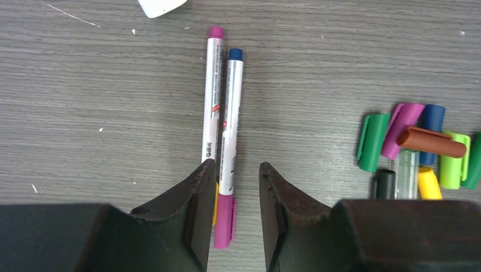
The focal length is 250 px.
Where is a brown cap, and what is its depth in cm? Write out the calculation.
Location: (418, 139)
Opposite edges: (400, 135), (466, 149)
Size in pixels = √((466 − 400)² + (149 − 135)²) = 67 px
Physical size ≈ 4.2 cm
Depth = focal length × physical size / size in pixels = 250 × 4.2 / 67 = 15.7 cm
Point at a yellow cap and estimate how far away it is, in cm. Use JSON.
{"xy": [428, 184], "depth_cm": 17.1}
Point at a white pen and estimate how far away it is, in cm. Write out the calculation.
Location: (226, 205)
Opposite edges: (223, 248), (238, 48)
Size in pixels = √((238 − 223)² + (248 − 48)²) = 201 px
Physical size ≈ 13.9 cm
Depth = focal length × physical size / size in pixels = 250 × 13.9 / 201 = 17.3 cm
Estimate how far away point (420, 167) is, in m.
0.18
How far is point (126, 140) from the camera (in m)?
0.18
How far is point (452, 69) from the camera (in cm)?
16.9
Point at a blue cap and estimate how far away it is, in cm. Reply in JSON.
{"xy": [234, 52], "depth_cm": 15.9}
